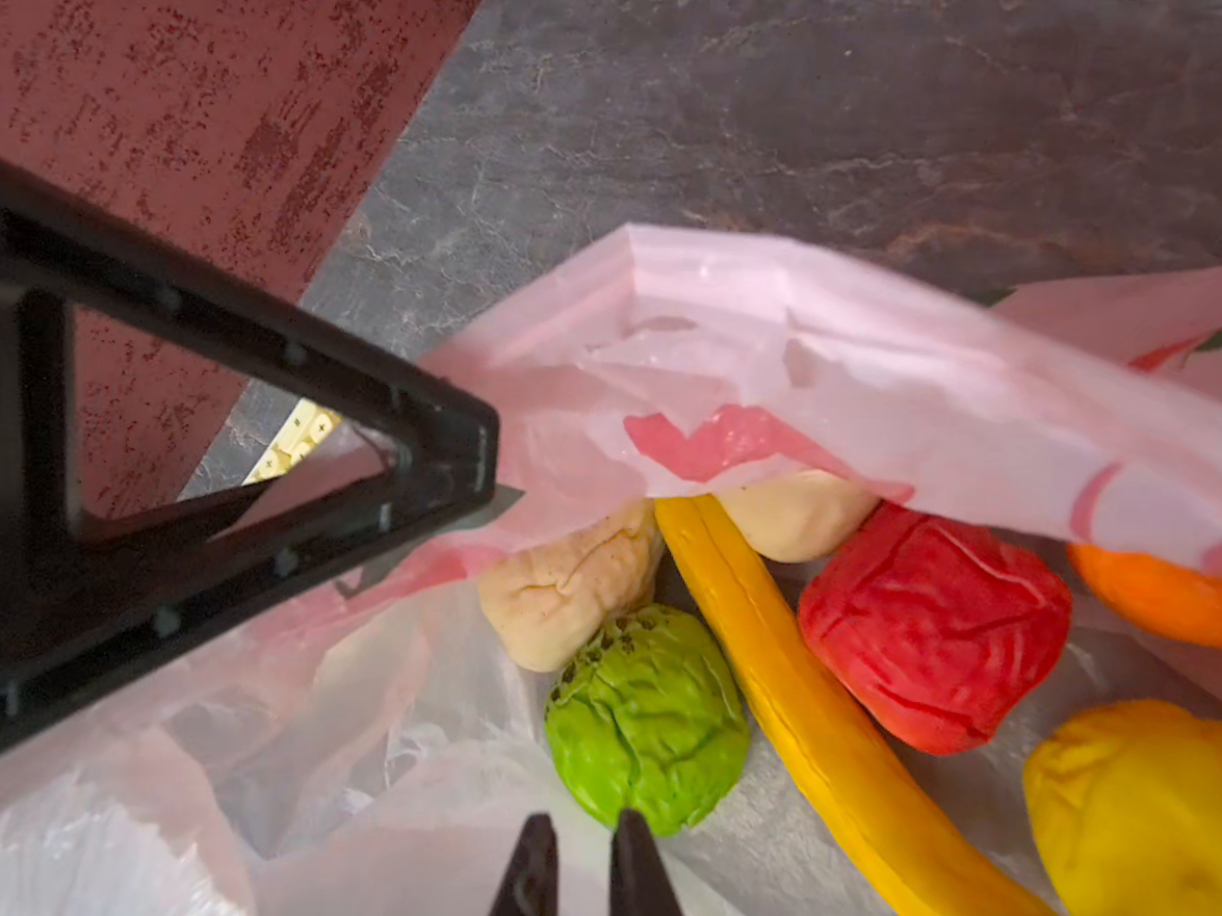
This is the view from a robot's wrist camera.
How broad is the green fruit at [642, 717]?
[A] 6.6cm [B] 4.0cm

[A] 6.6cm

Please give distance of the beige fruit at [552, 592] from the green fruit at [642, 717].
[A] 5.0cm [B] 3.1cm

[A] 5.0cm

Find the distance between the beige fruit at [552, 592] and the camera.
[A] 158.7cm [B] 85.5cm [C] 24.8cm [D] 46.1cm

[C] 24.8cm

